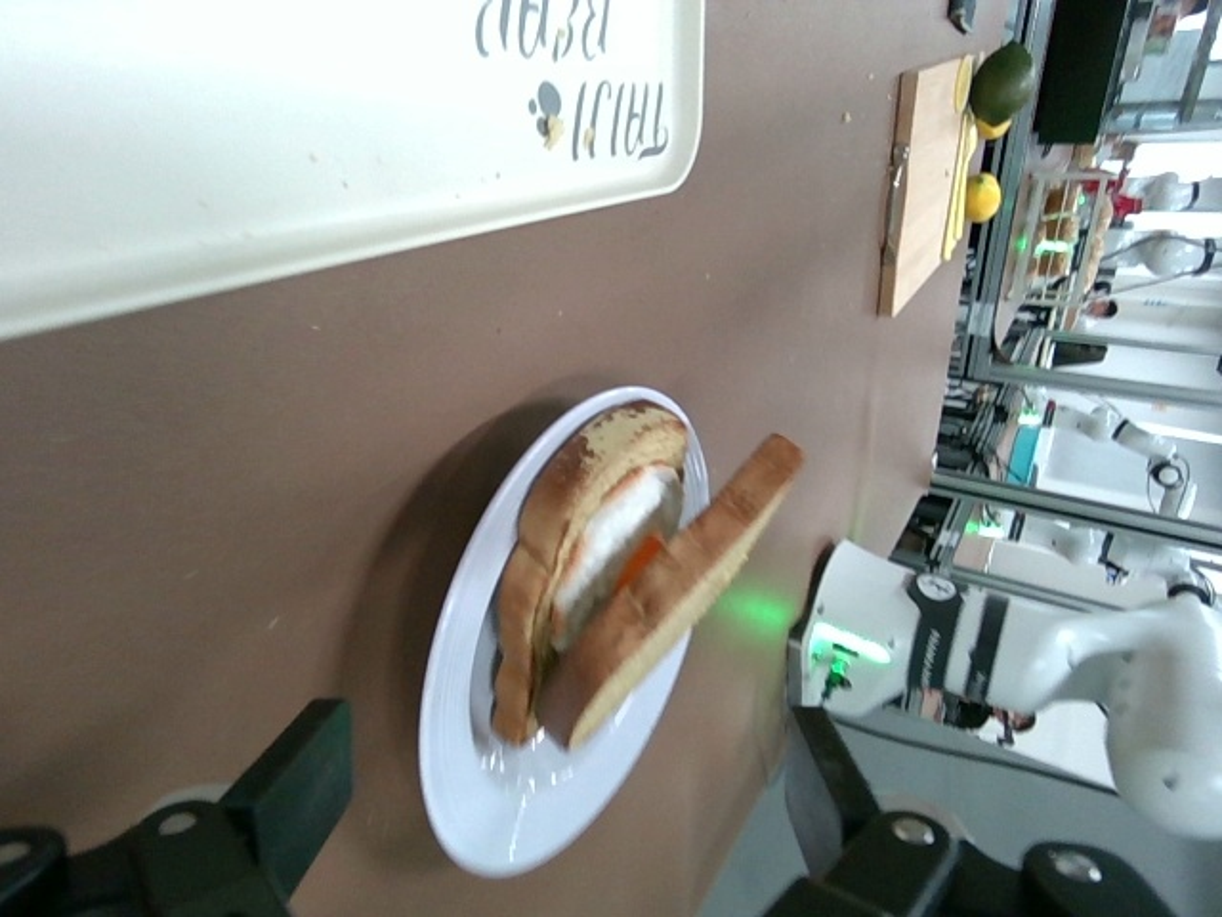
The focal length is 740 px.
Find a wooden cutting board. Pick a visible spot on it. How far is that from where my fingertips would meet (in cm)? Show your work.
Where the fingertips would meet: pixel (570, 746), depth ≈ 16.4 cm
Wooden cutting board: pixel (927, 119), depth ≈ 74.6 cm
Ahead = object depth − fingertip depth = 74.6 − 16.4 = 58.2 cm
Right of the fingertips ≈ 32.5 cm
Down from the fingertips ≈ -41.5 cm
Total distance = √(ahead² + right² + down²) = √(58.2² + 32.5² + (-41.5)²) = 78.5 cm
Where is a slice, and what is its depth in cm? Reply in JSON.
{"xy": [634, 631], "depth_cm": 26.8}
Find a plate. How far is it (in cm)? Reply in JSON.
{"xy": [506, 807], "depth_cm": 31.9}
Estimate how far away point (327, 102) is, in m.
0.205
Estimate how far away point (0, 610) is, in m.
0.166
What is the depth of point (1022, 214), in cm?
181.4
